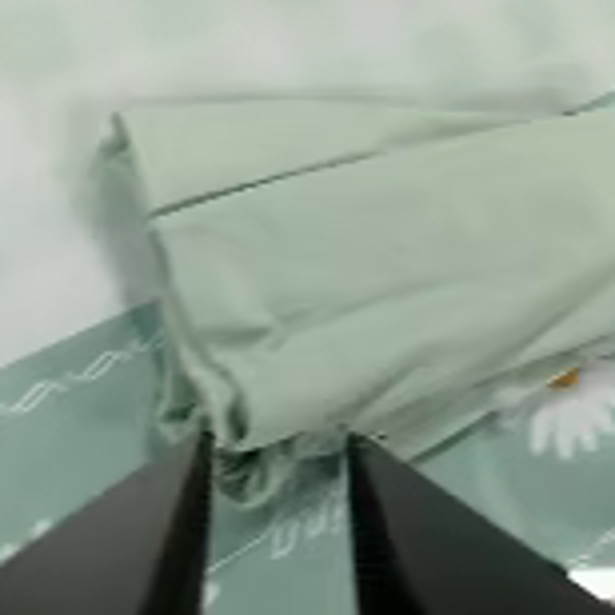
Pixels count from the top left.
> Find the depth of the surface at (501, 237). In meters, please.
0.564 meters
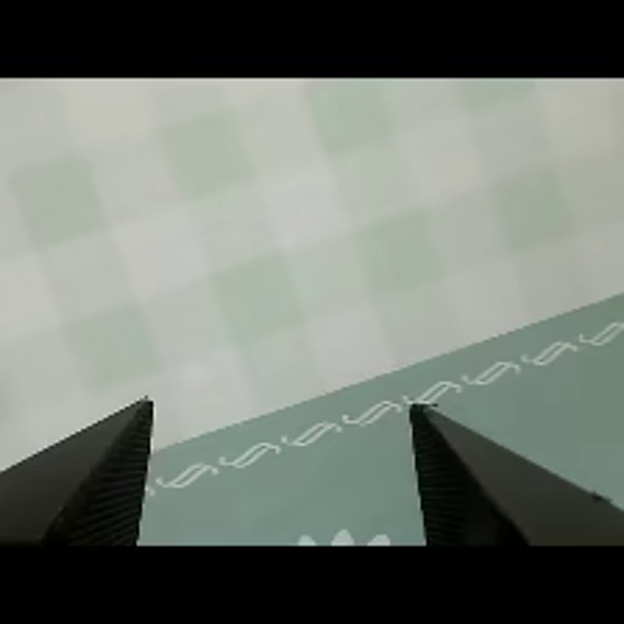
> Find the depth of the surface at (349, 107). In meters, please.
0.340 meters
